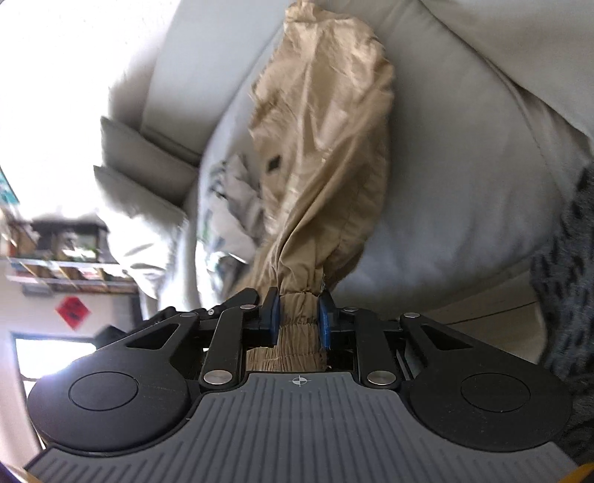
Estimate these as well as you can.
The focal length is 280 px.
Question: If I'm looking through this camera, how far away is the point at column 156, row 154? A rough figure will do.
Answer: around 91 cm

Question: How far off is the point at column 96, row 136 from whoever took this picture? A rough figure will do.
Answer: around 89 cm

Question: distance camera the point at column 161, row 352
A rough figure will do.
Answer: around 6 cm

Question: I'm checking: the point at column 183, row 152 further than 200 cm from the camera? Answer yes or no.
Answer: no

